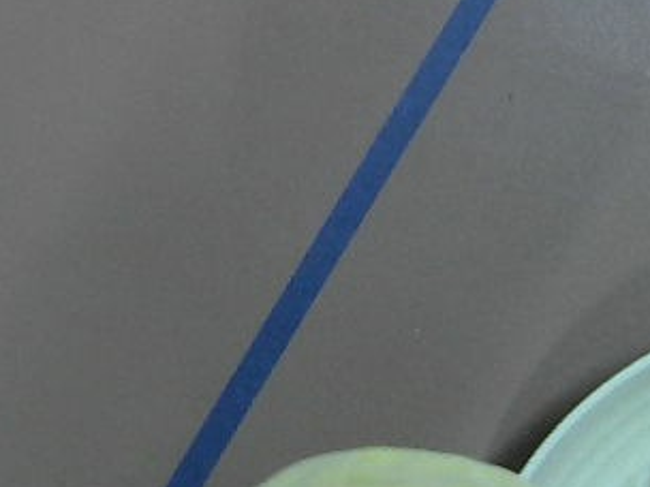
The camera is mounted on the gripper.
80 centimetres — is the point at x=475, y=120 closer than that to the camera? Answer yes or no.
Yes
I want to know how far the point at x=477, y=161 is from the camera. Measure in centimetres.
31.6 centimetres
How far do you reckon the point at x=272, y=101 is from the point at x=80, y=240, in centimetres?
7.7 centimetres
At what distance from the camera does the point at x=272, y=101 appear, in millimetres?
319 millimetres
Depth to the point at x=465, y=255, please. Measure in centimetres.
31.5 centimetres
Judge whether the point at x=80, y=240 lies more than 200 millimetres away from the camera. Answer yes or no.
Yes
